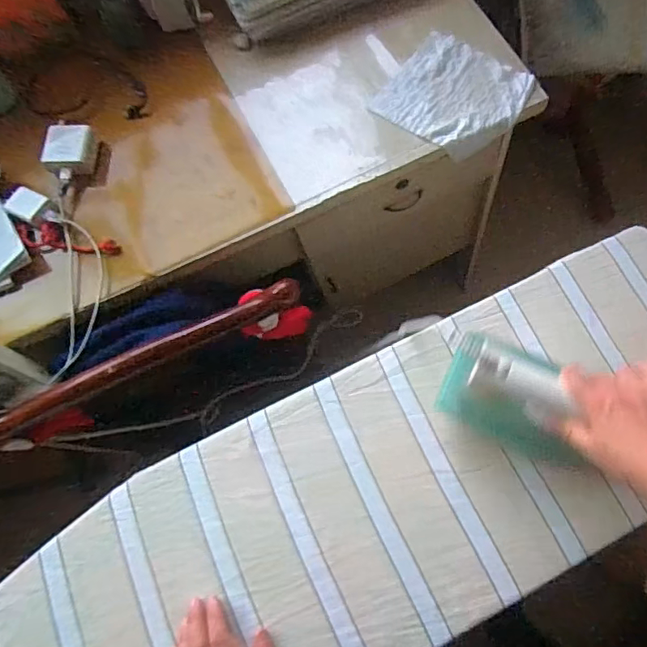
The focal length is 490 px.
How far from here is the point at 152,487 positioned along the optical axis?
609 millimetres

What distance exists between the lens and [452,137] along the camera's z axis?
64.8 cm

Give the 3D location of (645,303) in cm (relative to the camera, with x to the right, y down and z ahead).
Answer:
(39.6, -2.4, 54.1)

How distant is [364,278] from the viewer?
99.9cm

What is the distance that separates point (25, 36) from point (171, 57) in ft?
0.550

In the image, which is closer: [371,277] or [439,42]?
[439,42]

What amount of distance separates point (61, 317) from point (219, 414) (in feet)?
1.245

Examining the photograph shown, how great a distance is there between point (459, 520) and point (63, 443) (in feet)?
2.126

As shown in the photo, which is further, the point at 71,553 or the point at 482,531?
the point at 71,553

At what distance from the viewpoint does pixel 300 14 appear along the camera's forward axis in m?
0.705

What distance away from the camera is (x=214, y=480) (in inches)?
23.19

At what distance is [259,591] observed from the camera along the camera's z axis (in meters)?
0.544

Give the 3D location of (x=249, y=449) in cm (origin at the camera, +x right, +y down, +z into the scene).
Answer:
(-7.7, 14.5, 59.5)

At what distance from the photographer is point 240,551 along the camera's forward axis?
1.833 feet

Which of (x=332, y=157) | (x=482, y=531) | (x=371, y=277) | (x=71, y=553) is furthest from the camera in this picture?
(x=371, y=277)

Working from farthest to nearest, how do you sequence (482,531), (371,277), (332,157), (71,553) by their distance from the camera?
(371,277) > (332,157) > (71,553) > (482,531)

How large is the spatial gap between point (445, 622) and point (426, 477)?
0.472 ft

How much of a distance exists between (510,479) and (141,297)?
50.4 centimetres

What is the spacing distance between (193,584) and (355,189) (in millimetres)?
503

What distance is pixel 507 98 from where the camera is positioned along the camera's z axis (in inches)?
25.45

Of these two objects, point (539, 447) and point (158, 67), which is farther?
point (158, 67)

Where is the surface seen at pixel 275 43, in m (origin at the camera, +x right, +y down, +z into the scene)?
(-0.059, -0.401, 0.738)

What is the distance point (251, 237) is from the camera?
67.9cm
